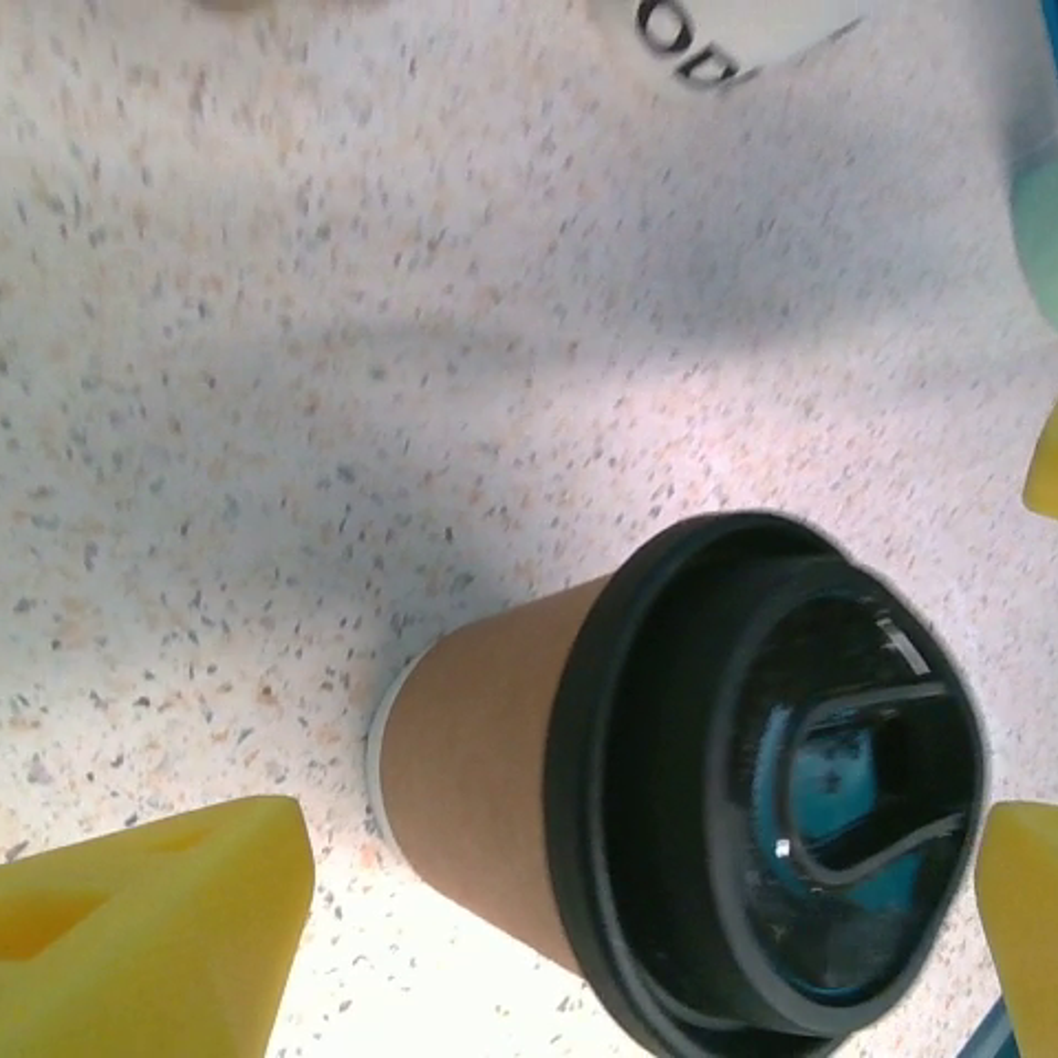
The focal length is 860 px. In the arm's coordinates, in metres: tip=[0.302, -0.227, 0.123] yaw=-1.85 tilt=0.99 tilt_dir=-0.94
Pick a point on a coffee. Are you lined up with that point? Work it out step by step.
Coffee: pixel (746, 801)
Going straight down, the gripper lands at: (266, 795)
Gap right in the picture ≈ 0.026 m
Gap up in the picture ≈ 0.003 m
Picture right, in the arm's axes = (cos(yaw), sin(yaw)) = (cos(-1.85), sin(-1.85)) = (-0.276, -0.961)
Picture up, in the arm's axes = (-sin(yaw), cos(yaw)) = (0.961, -0.276)
Move = gap right × picture right + gap up × picture up = 0.026 × (-0.276, -0.961) + 0.003 × (0.961, -0.276) = (-0.004, -0.026) m
New position = tip + move = (0.302, -0.227) + (-0.004, -0.026) = (0.298, -0.253) m
Length of the move = √((-0.004)² + (-0.026)²) = 0.026 m
Lined up (within 0.02 m)? 0.026 ≥ 0.02, so no
